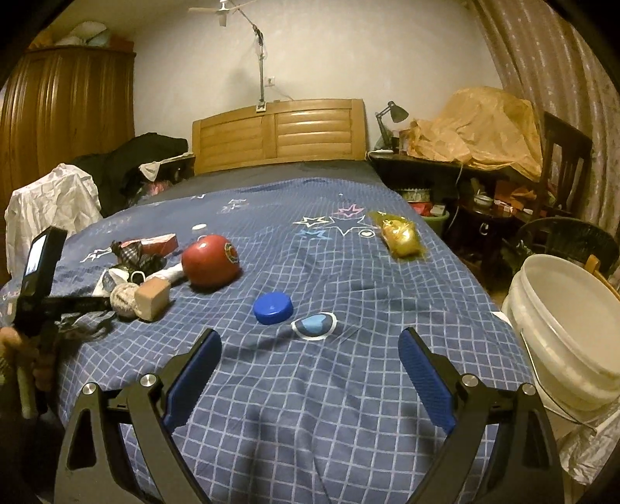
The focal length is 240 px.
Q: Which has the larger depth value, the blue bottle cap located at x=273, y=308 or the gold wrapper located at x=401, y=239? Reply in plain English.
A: Between the blue bottle cap located at x=273, y=308 and the gold wrapper located at x=401, y=239, the one lying at greater depth is the gold wrapper.
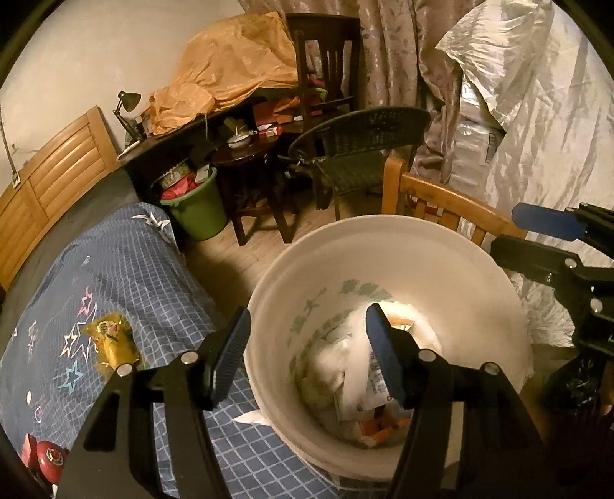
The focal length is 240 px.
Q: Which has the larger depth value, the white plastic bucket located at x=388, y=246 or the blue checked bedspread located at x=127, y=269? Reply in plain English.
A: Between the white plastic bucket located at x=388, y=246 and the blue checked bedspread located at x=127, y=269, the one lying at greater depth is the blue checked bedspread.
